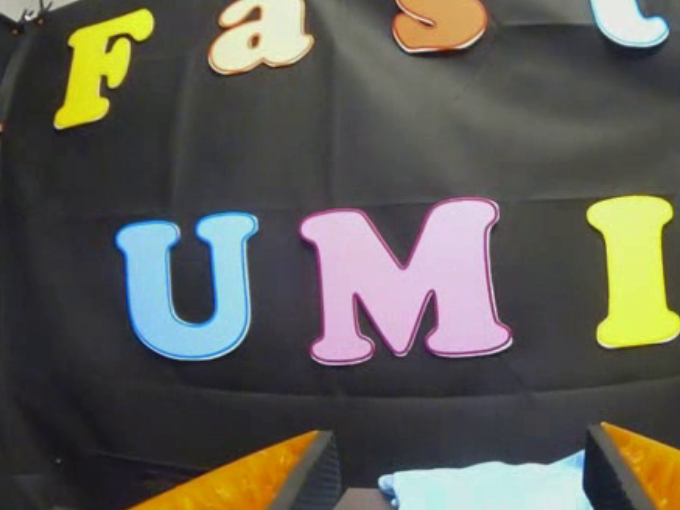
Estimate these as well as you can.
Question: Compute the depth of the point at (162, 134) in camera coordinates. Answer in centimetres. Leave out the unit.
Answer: 102.2

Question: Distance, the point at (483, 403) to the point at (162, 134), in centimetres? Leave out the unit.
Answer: 87.2

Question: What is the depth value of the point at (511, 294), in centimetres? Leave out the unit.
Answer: 81.6

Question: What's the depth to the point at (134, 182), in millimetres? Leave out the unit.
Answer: 1024

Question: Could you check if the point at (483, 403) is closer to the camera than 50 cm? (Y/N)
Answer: N.

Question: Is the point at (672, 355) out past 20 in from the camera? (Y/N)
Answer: Y.

